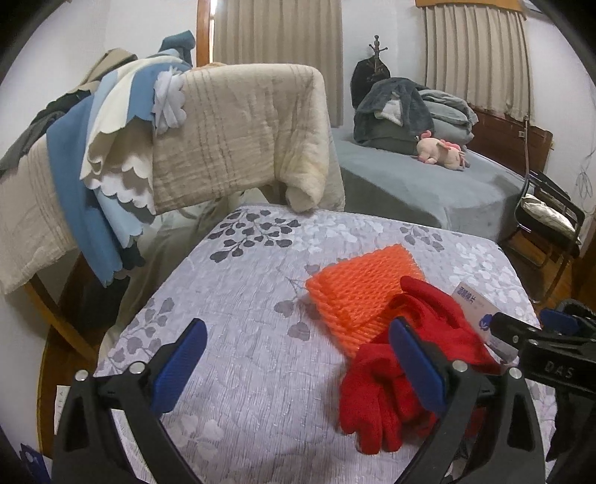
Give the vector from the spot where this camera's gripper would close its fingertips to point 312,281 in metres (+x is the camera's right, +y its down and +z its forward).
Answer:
(0.015, -0.007, 0.097)

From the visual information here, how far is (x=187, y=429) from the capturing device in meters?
0.137

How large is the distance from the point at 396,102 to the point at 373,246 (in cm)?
124.3

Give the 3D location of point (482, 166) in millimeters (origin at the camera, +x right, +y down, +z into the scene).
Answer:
(1380, -650, 1189)

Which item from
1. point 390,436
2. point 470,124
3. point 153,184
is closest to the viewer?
point 390,436

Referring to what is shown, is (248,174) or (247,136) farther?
(248,174)

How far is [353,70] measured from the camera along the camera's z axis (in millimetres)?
2047

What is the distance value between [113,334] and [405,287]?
40.83 inches

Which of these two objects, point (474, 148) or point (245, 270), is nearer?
point (245, 270)

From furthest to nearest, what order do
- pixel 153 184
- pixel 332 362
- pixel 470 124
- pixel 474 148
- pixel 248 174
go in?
pixel 474 148 → pixel 470 124 → pixel 248 174 → pixel 153 184 → pixel 332 362

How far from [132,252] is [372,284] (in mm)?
417

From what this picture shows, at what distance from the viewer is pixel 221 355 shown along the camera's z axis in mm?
202

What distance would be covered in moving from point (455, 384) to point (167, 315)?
28.0cm

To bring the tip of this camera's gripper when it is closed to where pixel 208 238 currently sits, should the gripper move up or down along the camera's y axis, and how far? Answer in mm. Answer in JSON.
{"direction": "up", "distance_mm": 61}

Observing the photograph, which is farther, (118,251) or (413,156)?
(413,156)

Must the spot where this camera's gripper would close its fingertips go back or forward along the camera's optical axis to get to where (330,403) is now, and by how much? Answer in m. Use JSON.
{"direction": "forward", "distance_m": 0.035}

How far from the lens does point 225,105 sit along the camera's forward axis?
334 mm

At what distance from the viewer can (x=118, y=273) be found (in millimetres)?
363

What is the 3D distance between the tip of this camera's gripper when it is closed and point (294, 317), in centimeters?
11.8

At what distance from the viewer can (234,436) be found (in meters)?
0.138

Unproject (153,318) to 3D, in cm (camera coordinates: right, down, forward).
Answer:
(-17.6, 8.0, 23.0)

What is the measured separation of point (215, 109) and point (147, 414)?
0.431 m

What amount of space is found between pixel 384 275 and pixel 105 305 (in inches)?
43.20

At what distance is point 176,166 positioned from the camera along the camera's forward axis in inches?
14.21

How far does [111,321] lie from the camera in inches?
28.67

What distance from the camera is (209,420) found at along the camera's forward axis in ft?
0.483

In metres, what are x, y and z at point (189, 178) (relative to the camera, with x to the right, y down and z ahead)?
(-0.208, -0.145, 0.385)
